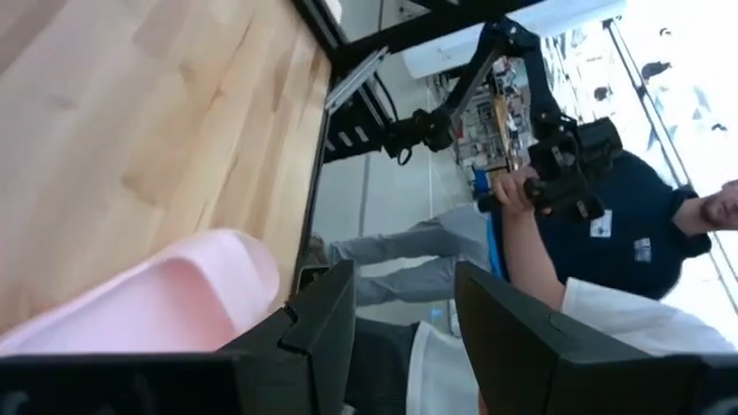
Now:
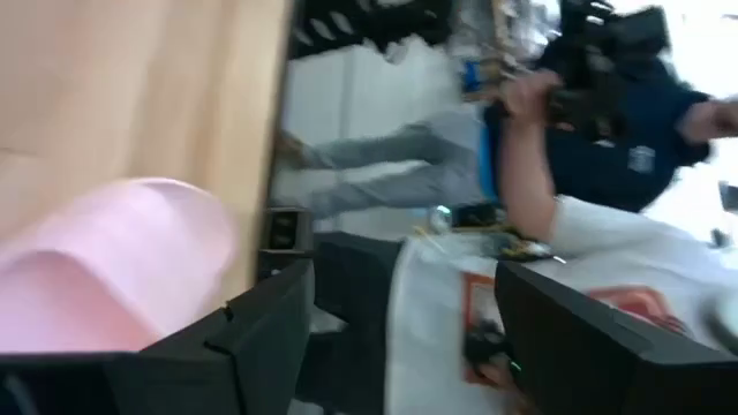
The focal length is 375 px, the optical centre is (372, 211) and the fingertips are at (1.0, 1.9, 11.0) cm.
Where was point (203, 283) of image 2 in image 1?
[262, 304]
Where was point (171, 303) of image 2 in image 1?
[243, 314]
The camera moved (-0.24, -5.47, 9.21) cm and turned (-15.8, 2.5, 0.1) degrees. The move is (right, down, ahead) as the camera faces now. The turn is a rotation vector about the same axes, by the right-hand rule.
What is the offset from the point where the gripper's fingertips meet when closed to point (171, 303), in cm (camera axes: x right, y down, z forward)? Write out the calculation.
In image 1: (243, 314)
Lens distortion: small
Without the rotation = (243, 314) rotated by (15.8, -2.5, -0.1) degrees = (229, 209)
Parallax in y = 209 - 303 = -94 px
Pixels from centre = 209 - 211 = -2 px
Depth = (focal length × move down - pixels from centre × move ahead) / parallax = (375 × (-5.47) - (-2) × 9.21) / (-94) = (-2051.25 - (-18.42)) / (-94) = -2032.83 / (-94) = 21.6 cm
Right of the camera ≈ -11.7 cm
Down from the camera ≈ 5.4 cm
From the fingertips = (right, down, depth) - fingertips = (-11.7, 5.4, 21.6) - (1.0, 1.9, 11.0) = (-12.7, 3.5, 10.6) cm
Would the fingertips close on that exact spot? no
